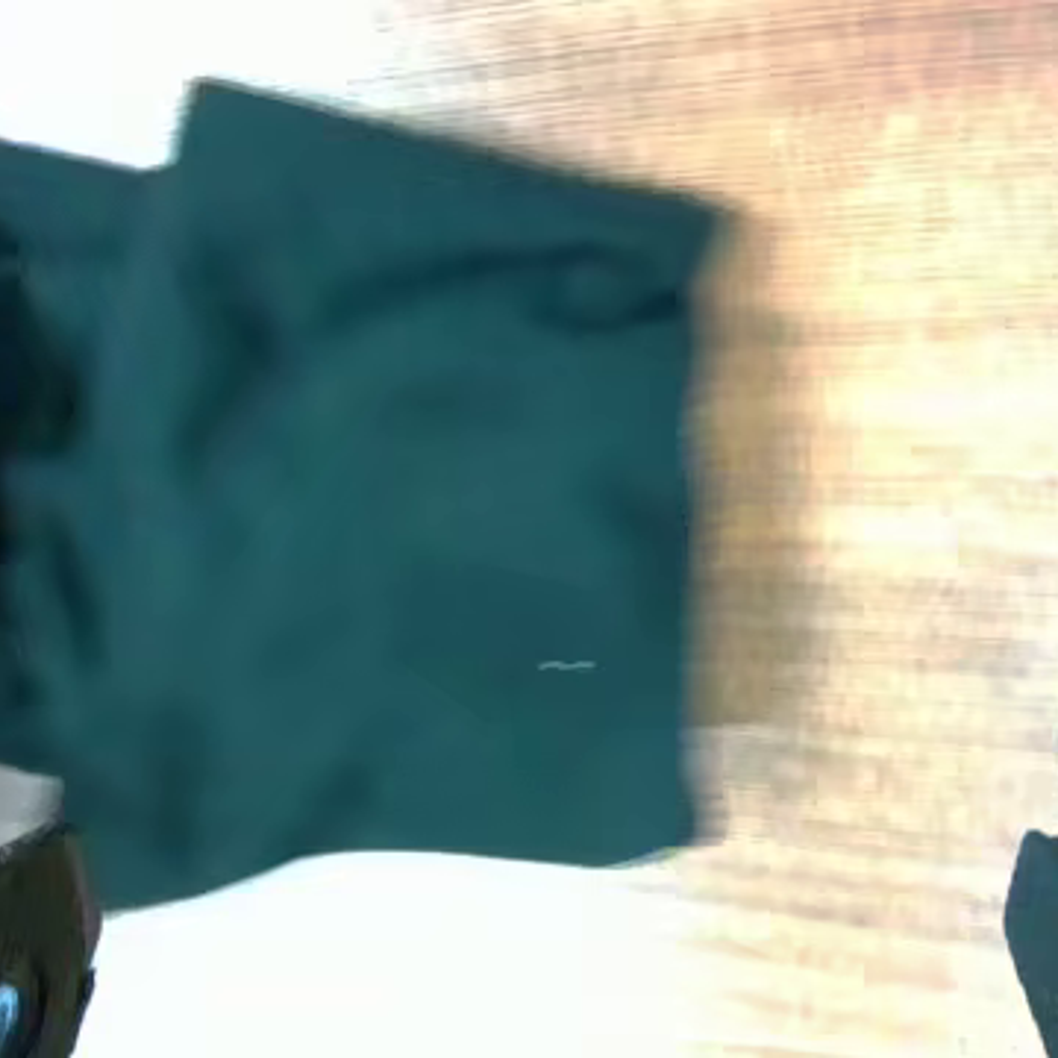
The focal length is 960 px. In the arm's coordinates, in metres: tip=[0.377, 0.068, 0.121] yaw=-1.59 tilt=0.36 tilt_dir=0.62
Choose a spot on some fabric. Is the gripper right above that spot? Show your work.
Fabric: at (166, 495)
Spot straight below the gripper: (699, 597)
Gap right in the image ≈ -0.137 m
Gap up in the image ≈ 0.021 m
Image right, in the arm's axes = (cos(yaw), sin(yaw)) = (cos(-1.59), sin(-1.59)) = (-0.019, -1.000)
Image up, in the arm's axes = (-sin(yaw), cos(yaw)) = (1.000, -0.019)
Move = gap right * image right + gap up * image up = -0.137 * (-0.019, -1.000) + 0.021 * (1.000, -0.019) = (0.024, 0.137) m
New position = tip + move = (0.377, 0.068) + (0.024, 0.137) = (0.401, 0.205) m
Distance to move = sqrt(0.024^2 + 0.137^2) = 0.139 m
Lined up (within 0.02 m)? 0.139 >= 0.02, so no
